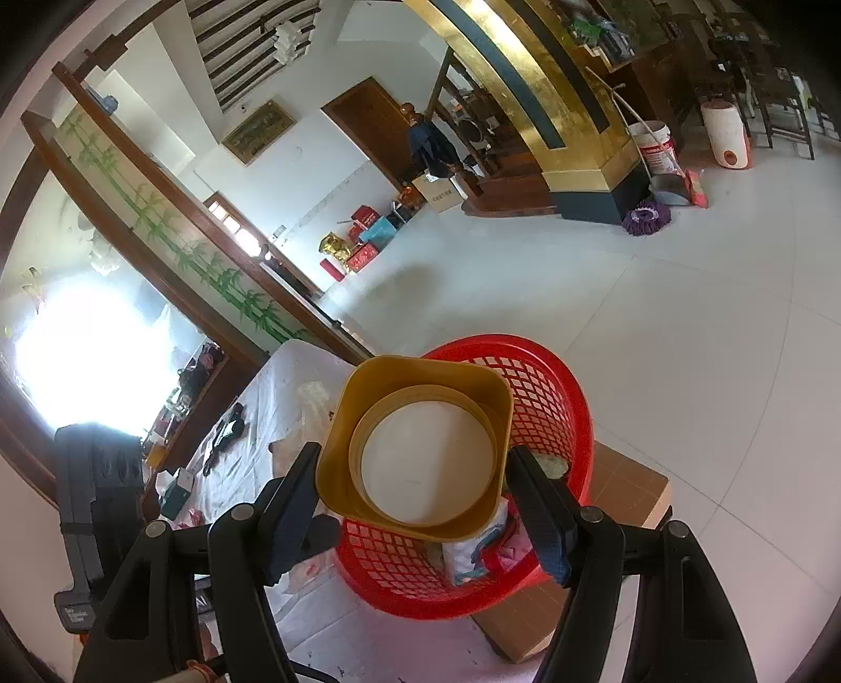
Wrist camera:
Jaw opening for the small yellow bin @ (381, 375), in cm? 6.4 centimeters
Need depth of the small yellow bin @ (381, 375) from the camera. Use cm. 12.8 centimeters
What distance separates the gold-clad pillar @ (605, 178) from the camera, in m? 1.218 meters
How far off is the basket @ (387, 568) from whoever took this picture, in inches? 8.1 inches
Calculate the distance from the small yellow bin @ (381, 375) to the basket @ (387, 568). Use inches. 6.5 inches
